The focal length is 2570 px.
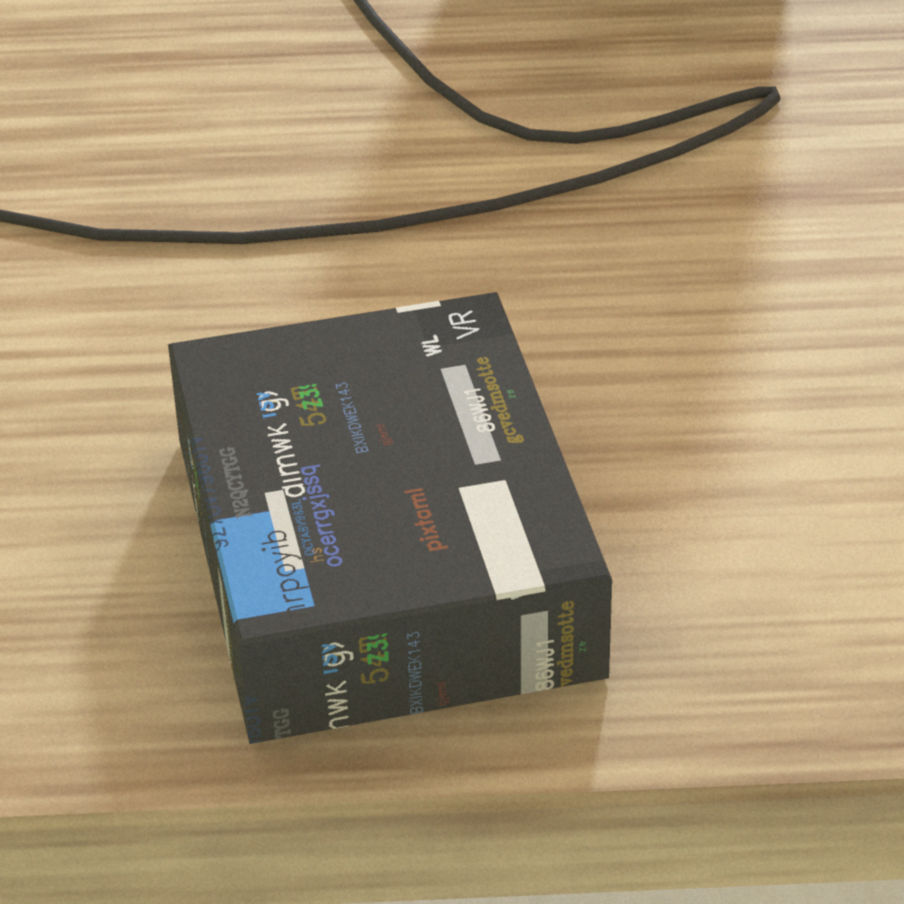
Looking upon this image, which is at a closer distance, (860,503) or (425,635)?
(425,635)

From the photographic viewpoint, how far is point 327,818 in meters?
0.493

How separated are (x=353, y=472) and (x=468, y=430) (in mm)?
27

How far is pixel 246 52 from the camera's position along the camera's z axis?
69.3 cm

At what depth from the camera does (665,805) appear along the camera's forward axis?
495 mm

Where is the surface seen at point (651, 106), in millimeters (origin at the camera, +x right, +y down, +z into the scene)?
(52, -90, 670)

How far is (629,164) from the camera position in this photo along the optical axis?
2.117ft

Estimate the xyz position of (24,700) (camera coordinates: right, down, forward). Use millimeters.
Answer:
(-85, 50, 515)

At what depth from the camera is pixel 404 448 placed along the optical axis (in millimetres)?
526

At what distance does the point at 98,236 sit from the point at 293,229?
4.8cm

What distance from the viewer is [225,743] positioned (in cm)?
50.5

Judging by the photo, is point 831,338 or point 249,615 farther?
point 831,338

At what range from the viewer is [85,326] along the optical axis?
605mm

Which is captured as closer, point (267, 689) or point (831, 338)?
point (267, 689)

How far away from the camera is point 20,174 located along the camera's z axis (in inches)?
25.68

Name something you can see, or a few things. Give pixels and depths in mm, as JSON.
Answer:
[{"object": "box", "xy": [387, 517], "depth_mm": 511}]

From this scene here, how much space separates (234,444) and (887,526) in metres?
0.140

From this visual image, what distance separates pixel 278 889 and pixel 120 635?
6.3cm
